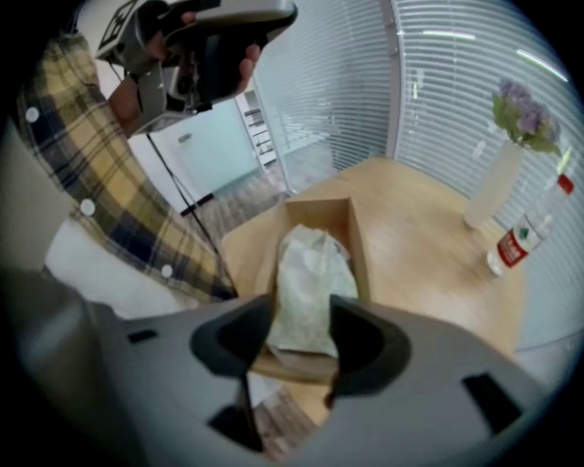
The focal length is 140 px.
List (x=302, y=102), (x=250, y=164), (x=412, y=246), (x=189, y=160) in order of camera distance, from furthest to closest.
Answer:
(x=250, y=164)
(x=189, y=160)
(x=302, y=102)
(x=412, y=246)

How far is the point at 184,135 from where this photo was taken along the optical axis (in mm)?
1331

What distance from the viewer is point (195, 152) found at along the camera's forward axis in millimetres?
1570

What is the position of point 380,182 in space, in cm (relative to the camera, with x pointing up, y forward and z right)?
(13.8, 34.7, 24.7)

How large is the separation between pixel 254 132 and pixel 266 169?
672 millimetres

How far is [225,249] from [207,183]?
7.113 ft

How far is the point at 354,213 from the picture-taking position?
0.598 ft

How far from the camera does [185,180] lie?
1.721 meters

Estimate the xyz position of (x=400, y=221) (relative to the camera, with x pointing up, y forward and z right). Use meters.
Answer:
(0.021, 0.257, 0.232)

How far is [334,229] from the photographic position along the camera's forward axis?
0.259 meters

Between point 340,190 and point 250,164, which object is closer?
point 340,190

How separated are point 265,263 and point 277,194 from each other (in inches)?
65.38

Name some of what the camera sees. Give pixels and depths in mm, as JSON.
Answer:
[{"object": "single wooden holder", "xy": [360, 240], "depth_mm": 148}]

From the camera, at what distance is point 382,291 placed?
18.2 centimetres

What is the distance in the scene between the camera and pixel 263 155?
2.295 meters

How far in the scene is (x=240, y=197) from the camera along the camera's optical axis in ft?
6.181

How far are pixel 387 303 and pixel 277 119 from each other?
1.217m

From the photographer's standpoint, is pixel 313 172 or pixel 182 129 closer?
pixel 313 172
